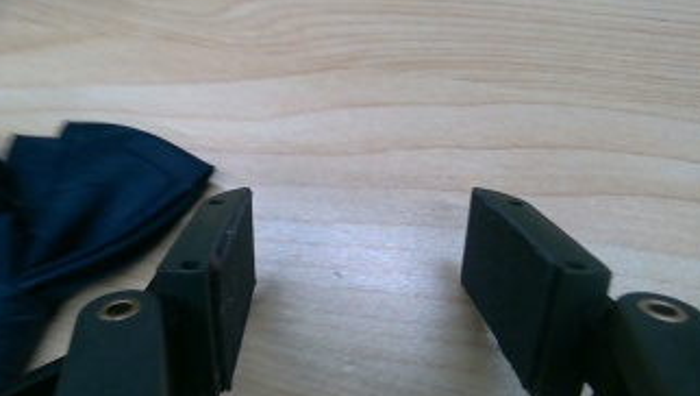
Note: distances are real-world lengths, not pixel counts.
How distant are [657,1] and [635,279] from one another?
10.5 centimetres

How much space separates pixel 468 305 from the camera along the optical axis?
0.11 m

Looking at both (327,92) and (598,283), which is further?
(327,92)

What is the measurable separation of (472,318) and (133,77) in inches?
4.79

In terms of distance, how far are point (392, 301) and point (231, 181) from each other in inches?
2.08

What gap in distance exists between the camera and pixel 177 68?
147 millimetres

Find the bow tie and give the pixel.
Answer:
(33, 218)

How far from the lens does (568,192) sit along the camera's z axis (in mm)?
127

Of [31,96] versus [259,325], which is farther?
[31,96]

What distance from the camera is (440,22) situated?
159 mm

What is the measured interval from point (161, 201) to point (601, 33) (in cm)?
14.4

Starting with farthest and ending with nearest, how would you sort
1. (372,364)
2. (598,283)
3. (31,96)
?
(31,96) → (372,364) → (598,283)

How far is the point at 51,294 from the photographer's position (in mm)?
102

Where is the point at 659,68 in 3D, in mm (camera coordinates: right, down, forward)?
(94, -39, 150)

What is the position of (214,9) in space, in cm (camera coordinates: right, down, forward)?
(-4.7, -6.5, 16.2)

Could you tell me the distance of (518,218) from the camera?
0.08 m

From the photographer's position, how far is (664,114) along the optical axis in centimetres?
14.1

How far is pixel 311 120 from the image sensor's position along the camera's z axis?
5.39 inches
